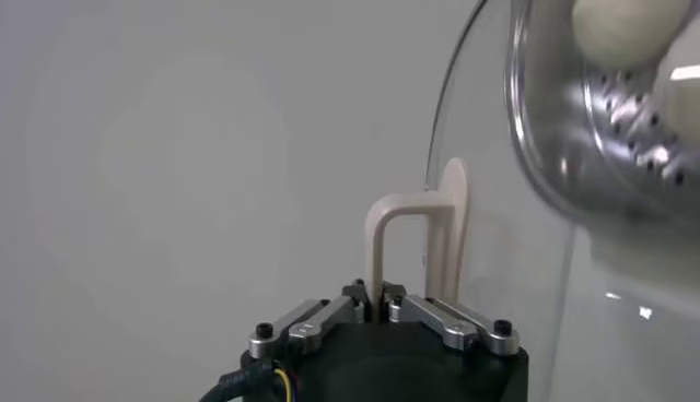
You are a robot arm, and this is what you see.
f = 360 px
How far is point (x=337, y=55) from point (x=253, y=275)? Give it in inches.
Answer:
14.0 in
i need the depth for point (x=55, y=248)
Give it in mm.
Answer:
557 mm
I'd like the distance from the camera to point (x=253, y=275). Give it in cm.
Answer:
56.2 cm
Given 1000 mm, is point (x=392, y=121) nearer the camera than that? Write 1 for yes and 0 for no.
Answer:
1
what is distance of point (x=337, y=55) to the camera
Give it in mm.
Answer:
511 mm
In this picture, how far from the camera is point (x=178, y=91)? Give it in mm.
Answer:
519 mm
